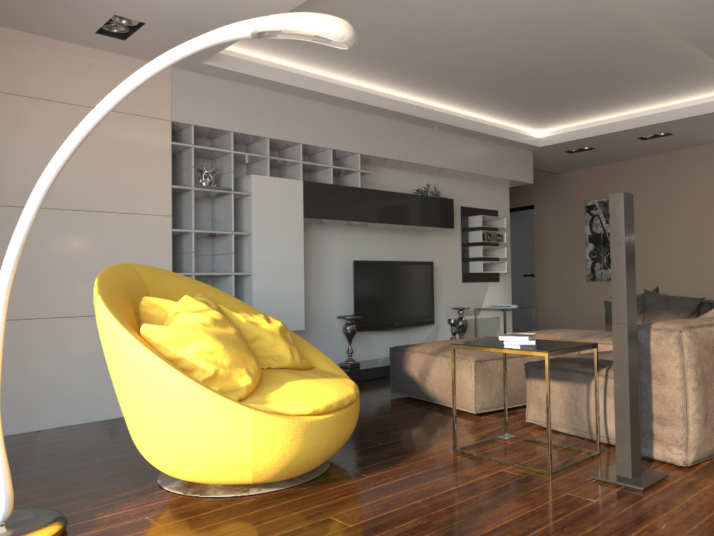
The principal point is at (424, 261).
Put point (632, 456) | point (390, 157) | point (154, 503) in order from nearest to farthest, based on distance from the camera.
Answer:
1. point (154, 503)
2. point (632, 456)
3. point (390, 157)

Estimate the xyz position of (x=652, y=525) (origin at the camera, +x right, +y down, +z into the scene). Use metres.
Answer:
(0.82, 0.95, 2.21)

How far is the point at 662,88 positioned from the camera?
5.85 meters

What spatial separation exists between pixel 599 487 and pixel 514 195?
785 centimetres

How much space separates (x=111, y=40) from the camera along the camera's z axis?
401cm

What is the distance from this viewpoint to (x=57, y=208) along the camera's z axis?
156 inches

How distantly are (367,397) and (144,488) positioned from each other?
220 cm

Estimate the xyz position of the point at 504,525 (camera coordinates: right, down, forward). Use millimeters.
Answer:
(290, 956, 2229)

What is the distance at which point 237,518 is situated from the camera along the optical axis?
233 cm

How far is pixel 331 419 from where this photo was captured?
2.63m

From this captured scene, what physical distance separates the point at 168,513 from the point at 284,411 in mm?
585

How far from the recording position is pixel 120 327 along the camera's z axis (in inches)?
90.5

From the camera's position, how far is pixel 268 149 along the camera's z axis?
5054 mm

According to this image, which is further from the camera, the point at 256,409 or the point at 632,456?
the point at 632,456

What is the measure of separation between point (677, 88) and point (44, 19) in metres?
5.18

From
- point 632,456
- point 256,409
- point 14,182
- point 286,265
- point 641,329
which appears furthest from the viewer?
point 286,265

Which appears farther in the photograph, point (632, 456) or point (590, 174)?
point (590, 174)

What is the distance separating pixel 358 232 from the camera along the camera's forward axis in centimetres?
618

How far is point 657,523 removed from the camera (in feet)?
7.28

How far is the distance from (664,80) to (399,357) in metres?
3.50

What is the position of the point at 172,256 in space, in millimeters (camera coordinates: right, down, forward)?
(-1981, -43, 4824)

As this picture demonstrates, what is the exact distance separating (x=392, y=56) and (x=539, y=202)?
17.3 feet
